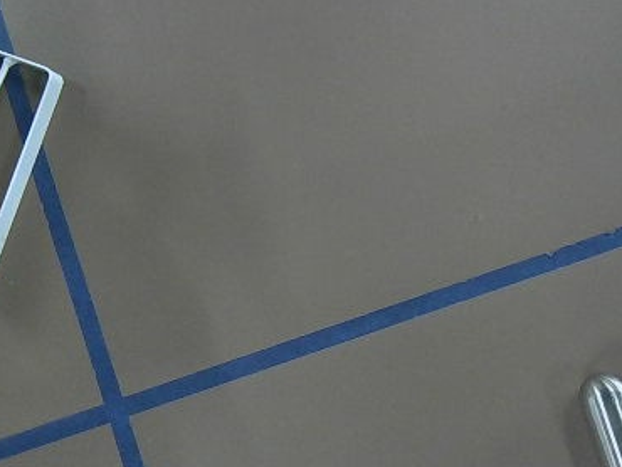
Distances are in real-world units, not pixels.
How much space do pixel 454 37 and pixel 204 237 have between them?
0.166m

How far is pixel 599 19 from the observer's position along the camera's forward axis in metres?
0.393

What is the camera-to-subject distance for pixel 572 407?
0.383 metres

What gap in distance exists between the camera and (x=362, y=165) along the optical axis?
1.319 ft

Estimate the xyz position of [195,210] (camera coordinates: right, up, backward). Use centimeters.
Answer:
(-5.9, 1.2, -41.0)

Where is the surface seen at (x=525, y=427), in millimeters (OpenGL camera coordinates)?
(107, -97, -384)

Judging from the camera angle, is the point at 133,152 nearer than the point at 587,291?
No

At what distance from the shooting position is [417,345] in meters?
0.393

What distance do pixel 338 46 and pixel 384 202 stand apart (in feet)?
0.279

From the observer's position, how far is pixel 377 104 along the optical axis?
0.403 m

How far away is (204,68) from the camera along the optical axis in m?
0.414

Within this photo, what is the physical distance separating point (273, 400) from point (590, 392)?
158 mm

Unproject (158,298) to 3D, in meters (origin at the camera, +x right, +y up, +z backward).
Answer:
(-0.077, -0.033, -0.409)

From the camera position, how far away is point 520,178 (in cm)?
39.3

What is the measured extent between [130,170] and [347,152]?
11.2 cm

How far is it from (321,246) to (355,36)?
0.364 feet

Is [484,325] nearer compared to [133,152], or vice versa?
[484,325]

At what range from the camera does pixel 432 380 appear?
1.283ft

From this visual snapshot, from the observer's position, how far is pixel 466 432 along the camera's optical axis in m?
0.387

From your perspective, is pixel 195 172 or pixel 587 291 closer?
pixel 587 291

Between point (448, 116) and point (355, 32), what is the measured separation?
6.5cm
